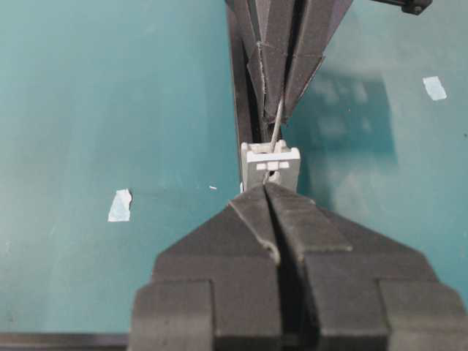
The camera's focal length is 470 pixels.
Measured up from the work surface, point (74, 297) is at 0mm.
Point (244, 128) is 38mm above the work surface.
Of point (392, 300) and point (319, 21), point (319, 21) is lower.
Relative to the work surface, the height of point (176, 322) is 142mm.
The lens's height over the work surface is 198mm.
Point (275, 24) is 100mm above the work surface.
